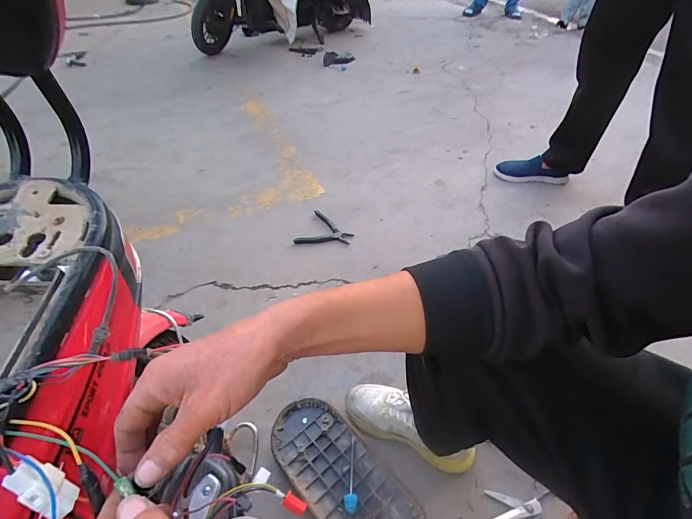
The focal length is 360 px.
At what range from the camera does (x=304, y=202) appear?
1276 mm

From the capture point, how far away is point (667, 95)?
0.938 meters

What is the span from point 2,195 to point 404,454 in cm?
76.7

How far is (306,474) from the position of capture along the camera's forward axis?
2.222ft

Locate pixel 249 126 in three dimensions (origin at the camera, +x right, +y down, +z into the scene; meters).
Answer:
(-0.429, -0.589, 1.605)

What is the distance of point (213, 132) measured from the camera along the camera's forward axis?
156.3 cm

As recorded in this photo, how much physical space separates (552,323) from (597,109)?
126.1 cm

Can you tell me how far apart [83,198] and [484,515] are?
81.2 cm

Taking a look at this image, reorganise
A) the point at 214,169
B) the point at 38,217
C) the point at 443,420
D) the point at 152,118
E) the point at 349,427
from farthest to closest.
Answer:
the point at 152,118
the point at 214,169
the point at 349,427
the point at 443,420
the point at 38,217

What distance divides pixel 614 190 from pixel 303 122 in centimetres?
129.2

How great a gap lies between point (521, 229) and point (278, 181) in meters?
0.878

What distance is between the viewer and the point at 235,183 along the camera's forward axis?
1297 mm

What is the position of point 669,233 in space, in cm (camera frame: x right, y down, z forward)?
(20.8, -1.7, 23.2)

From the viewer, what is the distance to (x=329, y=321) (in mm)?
280

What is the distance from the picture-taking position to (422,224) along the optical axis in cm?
124.0

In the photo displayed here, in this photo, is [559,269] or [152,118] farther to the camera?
[152,118]

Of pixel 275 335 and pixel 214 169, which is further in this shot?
pixel 214 169

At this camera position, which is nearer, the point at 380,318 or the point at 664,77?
the point at 380,318

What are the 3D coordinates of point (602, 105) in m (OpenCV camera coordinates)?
(0.849, -0.509, 1.195)

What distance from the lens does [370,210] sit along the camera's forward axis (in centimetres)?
127.9

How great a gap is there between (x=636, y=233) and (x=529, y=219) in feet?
3.817

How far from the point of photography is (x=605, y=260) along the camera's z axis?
0.257m

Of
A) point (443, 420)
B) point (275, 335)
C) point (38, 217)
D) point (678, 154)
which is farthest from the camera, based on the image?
point (678, 154)
